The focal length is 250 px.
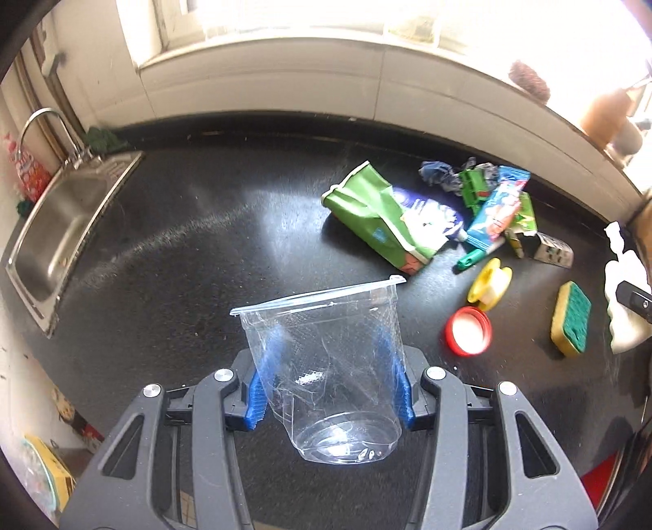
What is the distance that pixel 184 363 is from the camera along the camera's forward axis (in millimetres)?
208

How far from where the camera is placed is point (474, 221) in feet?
0.908

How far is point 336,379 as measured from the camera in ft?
0.291

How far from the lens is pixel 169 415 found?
0.199 ft

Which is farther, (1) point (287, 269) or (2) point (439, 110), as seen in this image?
(2) point (439, 110)

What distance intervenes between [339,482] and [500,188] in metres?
0.387

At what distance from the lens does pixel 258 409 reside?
0.242 feet

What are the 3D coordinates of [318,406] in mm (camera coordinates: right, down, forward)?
(-3, 56, 90)

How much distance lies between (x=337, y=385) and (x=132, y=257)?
12.66 inches

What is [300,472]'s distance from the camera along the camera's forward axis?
168 mm

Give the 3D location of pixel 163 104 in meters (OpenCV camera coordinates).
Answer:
(-0.319, -0.318, 0.334)

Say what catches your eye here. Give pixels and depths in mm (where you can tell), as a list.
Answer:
- green snack bag [374, 220]: 244 mm
- black bench [170, 261]: 262 mm
- clear plastic cup [326, 358]
- steel sink [56, 233]
- red lid [468, 331]: 226 mm

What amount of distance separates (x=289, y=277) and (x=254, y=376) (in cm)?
17.7

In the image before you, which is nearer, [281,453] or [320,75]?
[281,453]

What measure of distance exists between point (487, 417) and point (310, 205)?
0.928 feet

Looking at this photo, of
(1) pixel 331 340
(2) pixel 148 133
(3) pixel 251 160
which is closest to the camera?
(1) pixel 331 340

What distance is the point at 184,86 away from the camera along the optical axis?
0.304m

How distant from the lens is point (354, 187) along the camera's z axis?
0.262 metres
